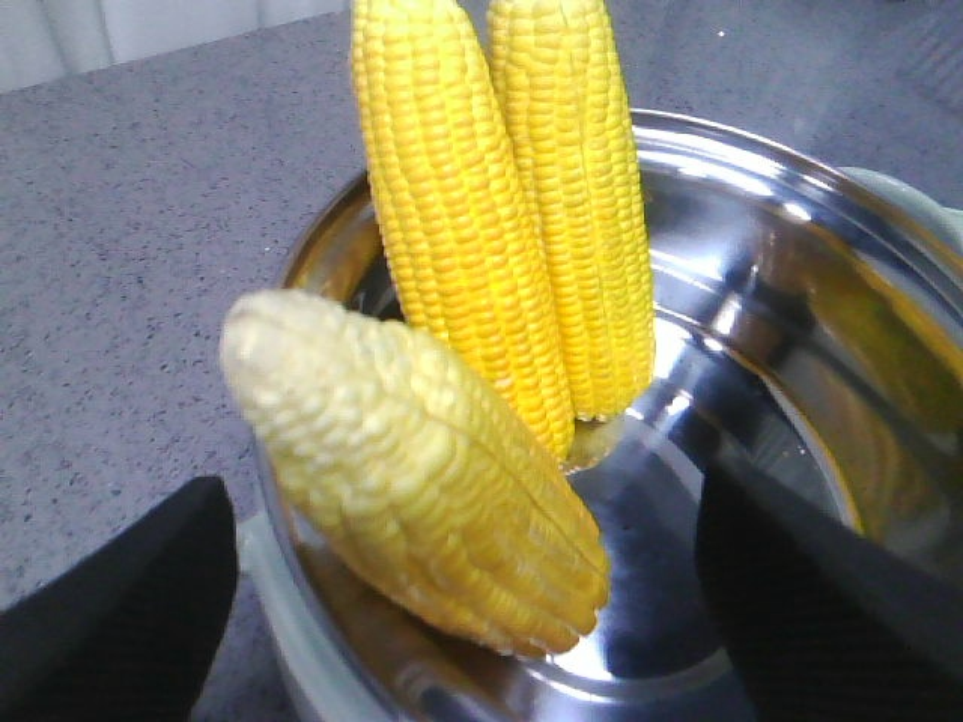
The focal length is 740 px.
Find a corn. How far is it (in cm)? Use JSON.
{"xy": [426, 482], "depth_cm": 13.4}
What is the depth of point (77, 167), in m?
0.441
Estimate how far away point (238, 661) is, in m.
0.282
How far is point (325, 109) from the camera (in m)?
0.508
